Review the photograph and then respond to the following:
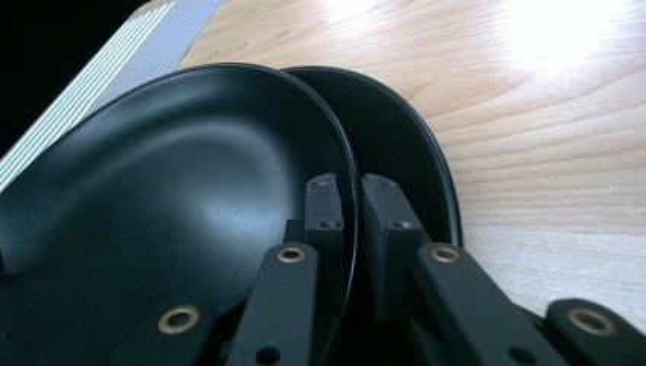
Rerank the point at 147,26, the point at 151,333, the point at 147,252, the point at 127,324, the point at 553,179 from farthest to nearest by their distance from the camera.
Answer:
the point at 147,26 → the point at 147,252 → the point at 127,324 → the point at 553,179 → the point at 151,333

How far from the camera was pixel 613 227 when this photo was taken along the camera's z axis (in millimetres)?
111

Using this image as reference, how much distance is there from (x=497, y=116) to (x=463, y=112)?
0.052ft

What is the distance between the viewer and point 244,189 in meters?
0.167

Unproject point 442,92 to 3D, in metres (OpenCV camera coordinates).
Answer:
(0.065, -0.049, 0.178)

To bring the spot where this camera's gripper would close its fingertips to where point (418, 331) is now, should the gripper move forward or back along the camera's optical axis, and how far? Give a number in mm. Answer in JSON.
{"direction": "back", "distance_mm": 44}

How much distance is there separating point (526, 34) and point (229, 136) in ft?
0.555

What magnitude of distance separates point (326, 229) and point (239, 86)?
132 mm

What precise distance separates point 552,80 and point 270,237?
0.148m

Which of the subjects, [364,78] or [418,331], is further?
[364,78]

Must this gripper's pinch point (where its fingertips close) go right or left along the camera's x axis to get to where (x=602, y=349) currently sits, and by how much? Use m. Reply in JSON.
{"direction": "right", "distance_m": 0.033}

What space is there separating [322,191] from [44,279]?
0.174 metres

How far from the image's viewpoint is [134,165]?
0.199 meters

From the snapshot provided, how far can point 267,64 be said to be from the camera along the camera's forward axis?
0.280 m

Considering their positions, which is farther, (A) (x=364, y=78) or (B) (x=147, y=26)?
(B) (x=147, y=26)

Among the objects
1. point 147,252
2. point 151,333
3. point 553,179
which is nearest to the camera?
point 151,333

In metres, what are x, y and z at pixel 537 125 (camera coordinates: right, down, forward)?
(0.094, -0.025, 0.143)

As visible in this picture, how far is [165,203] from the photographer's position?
7.17 inches

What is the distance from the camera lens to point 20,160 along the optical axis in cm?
43.4

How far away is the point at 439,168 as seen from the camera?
9.5 centimetres

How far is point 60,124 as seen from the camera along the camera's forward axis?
0.447m

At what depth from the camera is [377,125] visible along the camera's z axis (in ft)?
0.421

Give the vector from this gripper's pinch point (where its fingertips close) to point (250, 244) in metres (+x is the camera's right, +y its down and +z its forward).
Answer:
(-0.041, 0.021, 0.037)

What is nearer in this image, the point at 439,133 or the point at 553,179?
the point at 553,179

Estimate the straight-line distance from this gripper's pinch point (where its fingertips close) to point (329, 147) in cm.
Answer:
2.9

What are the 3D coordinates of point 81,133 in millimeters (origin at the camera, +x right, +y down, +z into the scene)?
(-143, -29, 195)

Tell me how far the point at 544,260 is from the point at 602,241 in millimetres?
19
